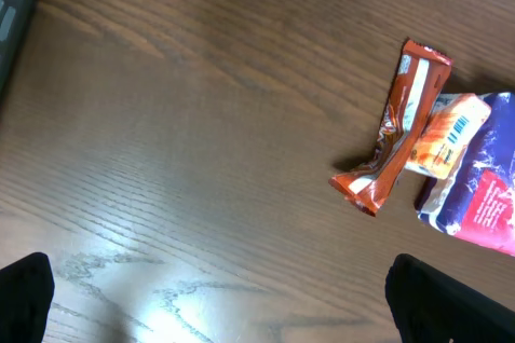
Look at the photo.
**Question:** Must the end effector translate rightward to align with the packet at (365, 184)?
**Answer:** Yes.

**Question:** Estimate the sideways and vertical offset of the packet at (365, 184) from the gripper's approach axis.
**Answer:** Move the gripper 132 millimeters right and 95 millimeters down.

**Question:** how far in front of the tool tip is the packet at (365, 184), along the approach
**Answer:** I'd say 198 millimeters.

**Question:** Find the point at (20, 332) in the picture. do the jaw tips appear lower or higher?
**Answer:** In the picture, the jaw tips appear higher than the point at (20, 332).

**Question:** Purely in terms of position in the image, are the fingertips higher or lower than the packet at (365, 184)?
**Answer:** The fingertips are lower in the image.

